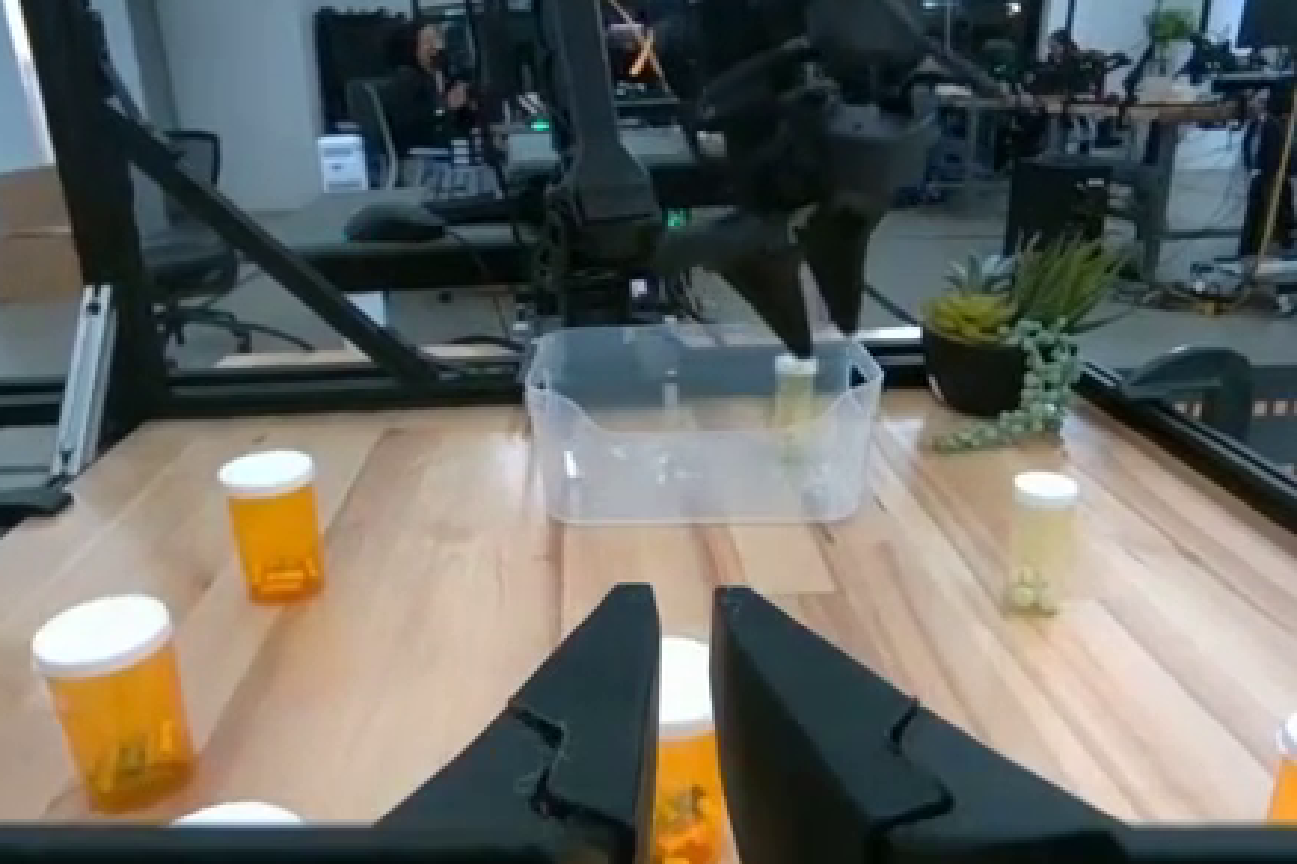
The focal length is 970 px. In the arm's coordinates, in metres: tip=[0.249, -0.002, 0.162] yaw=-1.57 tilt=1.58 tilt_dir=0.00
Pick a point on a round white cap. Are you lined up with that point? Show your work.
Round white cap: at (262, 476)
Going straight down, the gripper lands: below the image
Offset right in the image ≈ -0.177 m
Offset up in the image ≈ 0.338 m
Image right, in the arm's axes = (cos(yaw), sin(yaw)) = (cos(-1.57), sin(-1.57)) = (0.001, -1.000)
Image up, in the arm's axes = (-sin(yaw), cos(yaw)) = (1.000, 0.001)
Move = offset right × image right + offset up × image up = -0.177 × (0.001, -1.000) + 0.338 × (1.000, 0.001) = (0.338, 0.177) m
New position = tip + move = (0.249, -0.002) + (0.338, 0.177) = (0.587, 0.175) m
Length of the move = √(0.338² + 0.177²) = 0.382 m
Lined up (within 0.02 m)? 0.382 ≥ 0.02, so no
